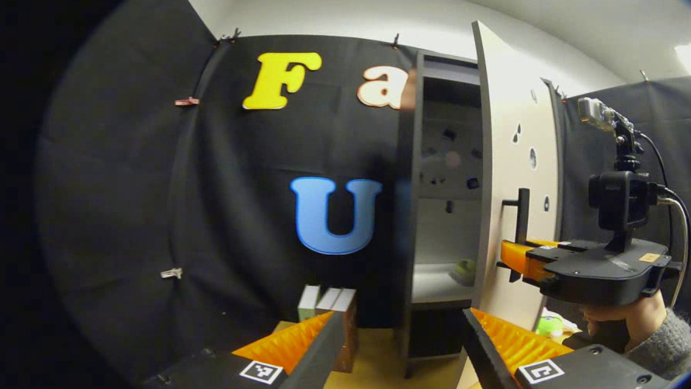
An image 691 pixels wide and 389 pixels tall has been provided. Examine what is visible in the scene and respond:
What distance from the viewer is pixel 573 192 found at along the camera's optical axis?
940 mm

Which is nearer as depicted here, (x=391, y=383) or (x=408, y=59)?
(x=391, y=383)

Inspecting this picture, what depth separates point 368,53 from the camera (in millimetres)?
972

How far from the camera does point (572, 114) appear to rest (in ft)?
3.130

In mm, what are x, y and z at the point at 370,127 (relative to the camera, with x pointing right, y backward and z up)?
(92, -945, 299)

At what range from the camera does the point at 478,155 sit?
2.551 feet

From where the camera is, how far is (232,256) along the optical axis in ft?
2.876

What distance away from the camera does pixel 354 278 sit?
916 mm

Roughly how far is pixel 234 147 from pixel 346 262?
65.6 cm

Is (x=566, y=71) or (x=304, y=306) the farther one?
(x=566, y=71)

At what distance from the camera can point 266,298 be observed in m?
0.884

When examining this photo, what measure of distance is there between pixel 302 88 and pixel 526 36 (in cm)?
152.7

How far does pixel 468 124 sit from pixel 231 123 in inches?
35.62

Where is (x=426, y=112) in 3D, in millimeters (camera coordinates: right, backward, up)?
(273, -792, 331)

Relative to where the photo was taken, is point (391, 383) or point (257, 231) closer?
point (391, 383)

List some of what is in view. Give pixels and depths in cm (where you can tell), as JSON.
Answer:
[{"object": "door", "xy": [515, 147]}, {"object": "handle", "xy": [522, 212], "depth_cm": 19.6}, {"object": "cabinet", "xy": [441, 224], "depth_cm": 77.4}]

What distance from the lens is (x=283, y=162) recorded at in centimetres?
90.7

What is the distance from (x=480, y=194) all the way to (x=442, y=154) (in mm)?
210
